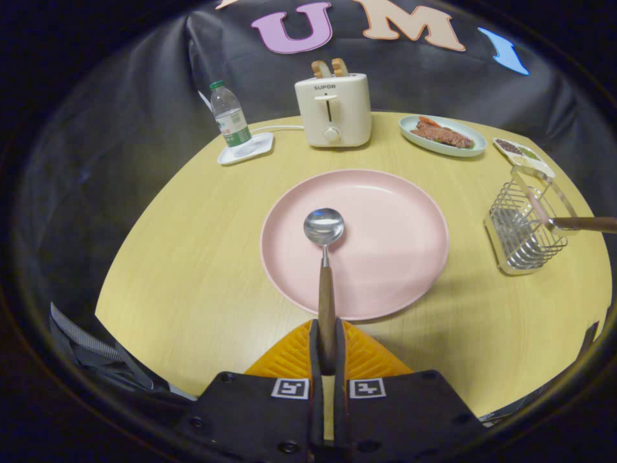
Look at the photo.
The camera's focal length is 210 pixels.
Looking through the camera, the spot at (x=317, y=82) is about 27.2 cm away.
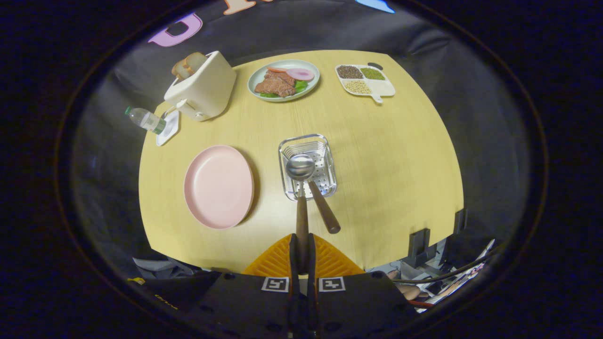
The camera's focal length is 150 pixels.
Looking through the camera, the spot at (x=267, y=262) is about 8.7 cm away.
